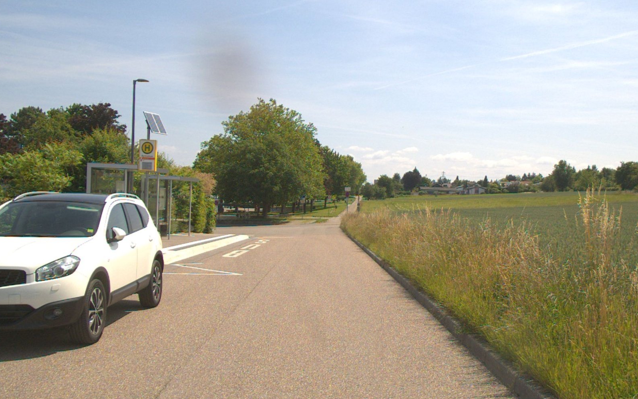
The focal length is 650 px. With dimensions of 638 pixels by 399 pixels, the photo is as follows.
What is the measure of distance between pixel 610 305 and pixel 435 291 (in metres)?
5.20

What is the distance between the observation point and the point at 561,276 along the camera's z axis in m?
6.58

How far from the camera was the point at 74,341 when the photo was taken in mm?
7067

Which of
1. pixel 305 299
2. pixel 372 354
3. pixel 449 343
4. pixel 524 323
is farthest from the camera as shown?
pixel 305 299

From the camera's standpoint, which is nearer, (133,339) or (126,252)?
(133,339)

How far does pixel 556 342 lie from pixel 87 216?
7020mm

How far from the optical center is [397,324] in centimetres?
855

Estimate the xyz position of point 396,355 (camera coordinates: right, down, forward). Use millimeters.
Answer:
(818, 1567, 6794)

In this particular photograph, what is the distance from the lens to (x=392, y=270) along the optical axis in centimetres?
1564

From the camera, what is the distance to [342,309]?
32.1 ft

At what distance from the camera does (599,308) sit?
4.66 meters

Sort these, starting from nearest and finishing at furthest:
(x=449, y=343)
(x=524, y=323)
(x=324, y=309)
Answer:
(x=524, y=323) → (x=449, y=343) → (x=324, y=309)

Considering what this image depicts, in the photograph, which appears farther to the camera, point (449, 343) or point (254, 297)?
point (254, 297)

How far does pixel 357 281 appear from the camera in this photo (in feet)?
45.7

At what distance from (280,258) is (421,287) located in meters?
10.1

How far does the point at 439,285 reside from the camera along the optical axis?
10028mm

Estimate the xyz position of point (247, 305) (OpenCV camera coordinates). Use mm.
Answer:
(-1127, 1593, 10262)

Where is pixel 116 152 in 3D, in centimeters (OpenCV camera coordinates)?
(-834, -183, 2704)

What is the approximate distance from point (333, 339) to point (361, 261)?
12354 millimetres

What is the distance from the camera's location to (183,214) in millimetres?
34811

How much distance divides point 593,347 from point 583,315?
285 millimetres

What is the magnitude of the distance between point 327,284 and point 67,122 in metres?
71.9

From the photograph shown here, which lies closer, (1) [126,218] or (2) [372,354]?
(2) [372,354]
